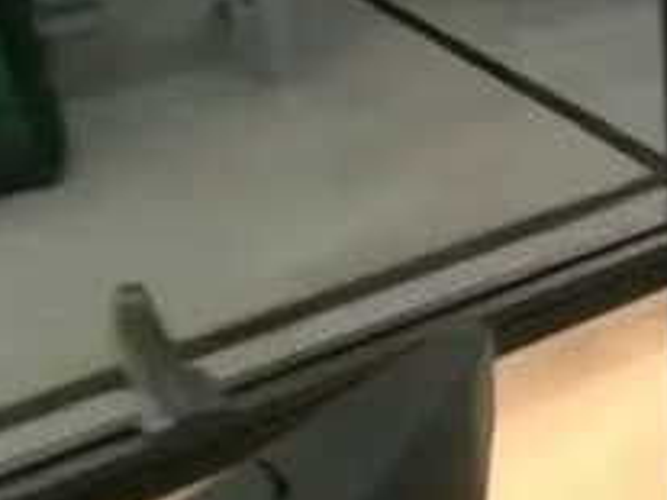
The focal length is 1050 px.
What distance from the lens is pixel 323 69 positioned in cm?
339.6

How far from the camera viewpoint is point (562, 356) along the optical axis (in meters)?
0.388

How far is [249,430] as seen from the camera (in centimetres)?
36.0

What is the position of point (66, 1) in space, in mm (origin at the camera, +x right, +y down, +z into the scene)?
(-938, -909, 4135)

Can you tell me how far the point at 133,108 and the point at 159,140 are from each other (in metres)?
0.282

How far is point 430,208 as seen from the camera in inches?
96.88

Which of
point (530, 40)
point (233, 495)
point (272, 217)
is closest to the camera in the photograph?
point (233, 495)

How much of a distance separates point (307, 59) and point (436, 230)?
1293mm

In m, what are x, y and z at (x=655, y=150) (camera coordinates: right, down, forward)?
(0.801, -0.249, 2.532)

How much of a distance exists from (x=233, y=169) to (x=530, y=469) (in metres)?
2.506

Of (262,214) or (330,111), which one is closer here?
(262,214)

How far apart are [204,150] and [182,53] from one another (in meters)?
0.866

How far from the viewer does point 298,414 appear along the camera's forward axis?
1.205 ft

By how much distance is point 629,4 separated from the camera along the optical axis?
355.9 cm

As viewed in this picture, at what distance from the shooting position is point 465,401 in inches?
3.59

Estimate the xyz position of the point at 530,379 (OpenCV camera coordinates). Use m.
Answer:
(0.071, 0.047, 0.380)

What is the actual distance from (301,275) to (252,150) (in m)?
0.705

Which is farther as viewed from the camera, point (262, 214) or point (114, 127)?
point (114, 127)

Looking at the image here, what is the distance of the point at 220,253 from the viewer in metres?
2.431

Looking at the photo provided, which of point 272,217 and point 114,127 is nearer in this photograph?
point 272,217

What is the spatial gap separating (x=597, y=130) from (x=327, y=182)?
70.6cm

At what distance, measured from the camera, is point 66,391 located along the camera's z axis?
2042mm

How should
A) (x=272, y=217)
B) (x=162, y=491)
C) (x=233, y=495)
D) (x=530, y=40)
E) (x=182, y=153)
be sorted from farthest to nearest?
1. (x=530, y=40)
2. (x=182, y=153)
3. (x=272, y=217)
4. (x=162, y=491)
5. (x=233, y=495)
